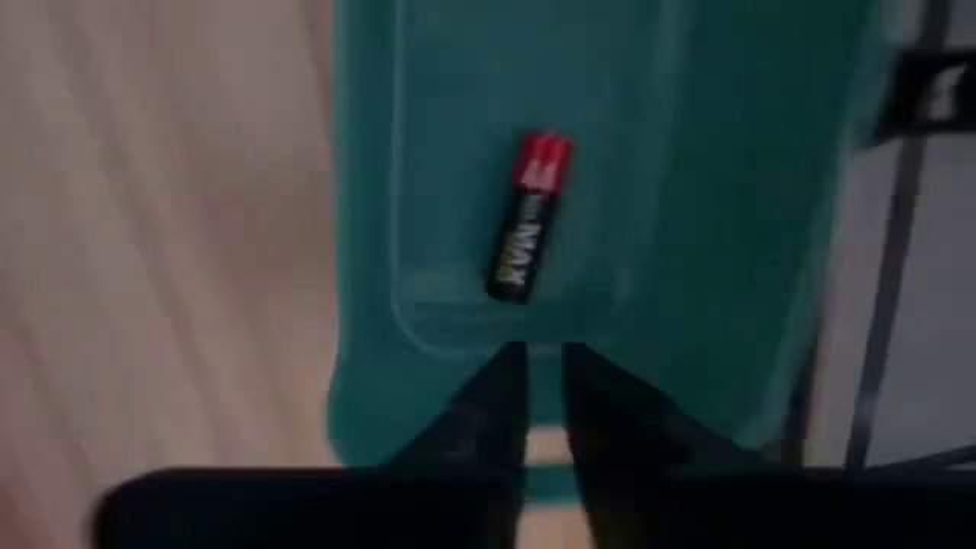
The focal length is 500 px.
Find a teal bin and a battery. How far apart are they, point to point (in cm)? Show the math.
Teal bin: at (706, 93), depth ≈ 13.5 cm
Battery: at (546, 150), depth ≈ 13.8 cm
Gap across the image ≈ 4.6 cm
Depth gap = 13.8 - 13.5 = 0.3 cm
Total distance = sqrt(gap across the image^2 + depth gap^2) = sqrt(4.6^2 + 0.3^2) = 4.6 cm
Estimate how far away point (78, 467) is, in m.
0.15
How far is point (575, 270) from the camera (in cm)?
16.1
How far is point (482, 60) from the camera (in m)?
0.14
